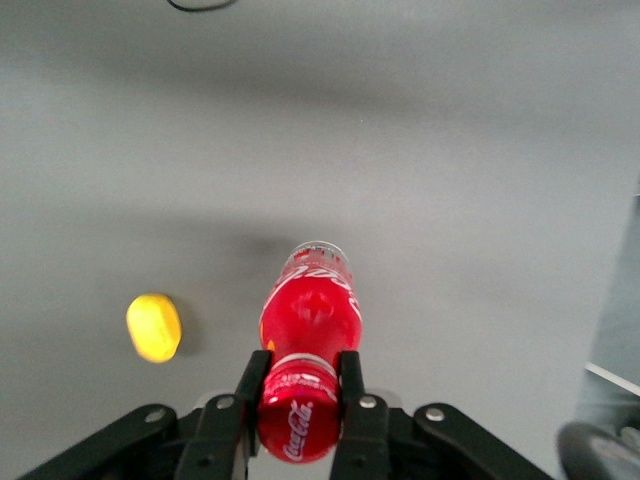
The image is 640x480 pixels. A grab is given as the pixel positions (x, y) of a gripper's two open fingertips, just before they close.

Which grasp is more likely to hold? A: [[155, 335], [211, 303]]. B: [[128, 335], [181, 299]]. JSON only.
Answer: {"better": "B", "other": "finger_hits_object"}

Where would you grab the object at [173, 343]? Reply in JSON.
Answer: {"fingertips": [[122, 322], [190, 319]]}

